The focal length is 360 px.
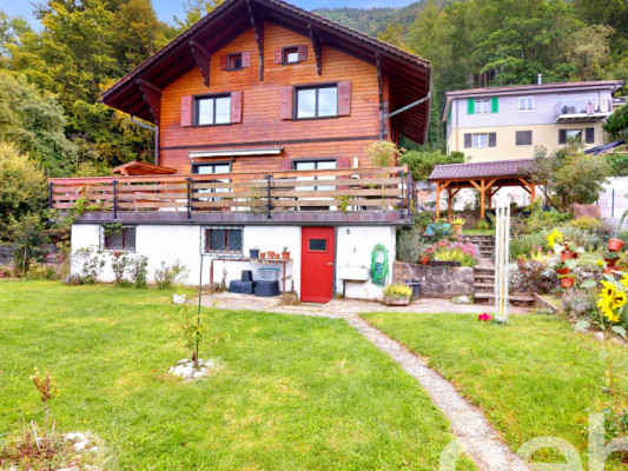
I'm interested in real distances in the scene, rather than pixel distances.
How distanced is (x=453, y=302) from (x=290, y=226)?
464cm

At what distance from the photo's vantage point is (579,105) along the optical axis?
90.9 ft

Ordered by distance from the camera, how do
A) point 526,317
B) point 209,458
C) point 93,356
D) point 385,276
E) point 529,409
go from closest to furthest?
point 209,458
point 529,409
point 93,356
point 526,317
point 385,276

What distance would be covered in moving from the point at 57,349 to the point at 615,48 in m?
47.2

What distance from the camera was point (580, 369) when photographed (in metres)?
4.48

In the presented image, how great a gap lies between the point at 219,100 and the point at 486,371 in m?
12.7

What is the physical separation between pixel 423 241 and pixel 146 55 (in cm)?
2829

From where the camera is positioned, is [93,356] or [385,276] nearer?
[93,356]

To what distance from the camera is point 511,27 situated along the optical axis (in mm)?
36482

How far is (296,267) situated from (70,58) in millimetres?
26194

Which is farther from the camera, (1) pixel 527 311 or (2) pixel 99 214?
(2) pixel 99 214

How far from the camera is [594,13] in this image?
1450 inches

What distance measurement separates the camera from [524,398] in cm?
384

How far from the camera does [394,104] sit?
1424cm

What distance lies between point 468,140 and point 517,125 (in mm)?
3786

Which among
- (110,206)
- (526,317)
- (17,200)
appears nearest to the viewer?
(526,317)

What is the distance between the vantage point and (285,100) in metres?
12.6

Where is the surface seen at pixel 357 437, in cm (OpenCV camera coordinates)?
(40, 183, 329)

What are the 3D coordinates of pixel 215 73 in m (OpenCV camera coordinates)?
(-3.66, -6.01, 13.60)

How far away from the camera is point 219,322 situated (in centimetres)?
689

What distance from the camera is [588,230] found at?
1196cm

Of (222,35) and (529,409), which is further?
(222,35)

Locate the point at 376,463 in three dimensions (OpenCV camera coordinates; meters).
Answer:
(0.51, 1.86, 2.96)
